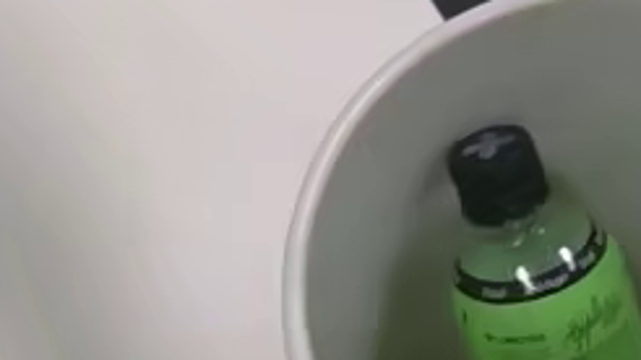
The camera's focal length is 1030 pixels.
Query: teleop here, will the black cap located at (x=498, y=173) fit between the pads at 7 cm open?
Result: Yep
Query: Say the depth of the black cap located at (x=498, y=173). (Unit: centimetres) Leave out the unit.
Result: 34.6
